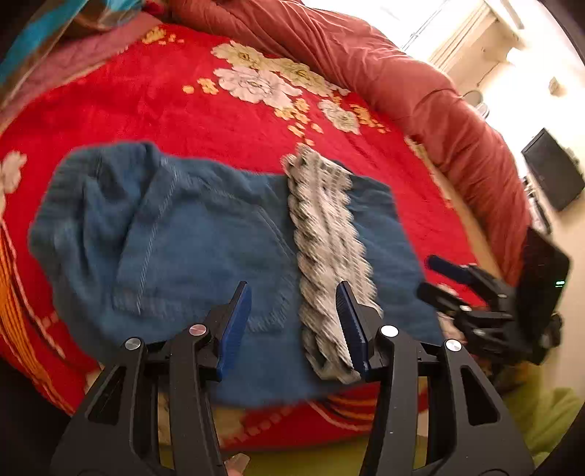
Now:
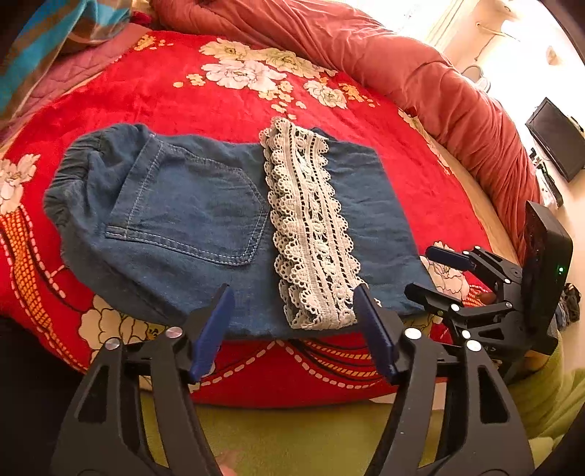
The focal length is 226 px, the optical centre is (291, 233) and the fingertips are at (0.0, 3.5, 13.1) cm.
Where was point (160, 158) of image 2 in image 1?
[173, 193]
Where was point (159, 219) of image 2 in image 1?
[176, 280]
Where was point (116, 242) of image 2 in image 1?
[127, 320]
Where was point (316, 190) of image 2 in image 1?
[341, 232]
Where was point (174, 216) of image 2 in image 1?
[194, 275]
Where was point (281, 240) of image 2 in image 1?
[310, 289]
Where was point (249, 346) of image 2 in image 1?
[276, 404]
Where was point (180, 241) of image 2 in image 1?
[204, 309]
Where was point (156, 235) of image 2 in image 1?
[176, 305]
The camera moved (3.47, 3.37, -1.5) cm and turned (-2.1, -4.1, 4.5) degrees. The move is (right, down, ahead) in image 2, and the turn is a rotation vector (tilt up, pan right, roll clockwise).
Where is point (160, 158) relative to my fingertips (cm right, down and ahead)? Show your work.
In image 1: (173, 193)
Lens distortion: too large to triangulate
Estimated depth ≈ 14.6 cm
Right of the camera ≈ -10.2 cm
Down from the camera ≈ -5.8 cm
Offset = (right, down, depth) - fingertips = (-10.2, -5.8, 14.6) - (0.0, 3.5, 13.1) = (-10.2, -9.3, 1.5) cm
Between the fingers? no
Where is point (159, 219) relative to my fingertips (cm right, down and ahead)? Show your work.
In image 1: (176, 280)
Lens distortion: too large to triangulate
Estimated depth ≈ 12.5 cm
Right of the camera ≈ -8.4 cm
Down from the camera ≈ -0.9 cm
Offset = (right, down, depth) - fingertips = (-8.4, -0.9, 12.5) - (0.0, 3.5, 13.1) = (-8.4, -4.4, -0.6) cm
Between the fingers? no
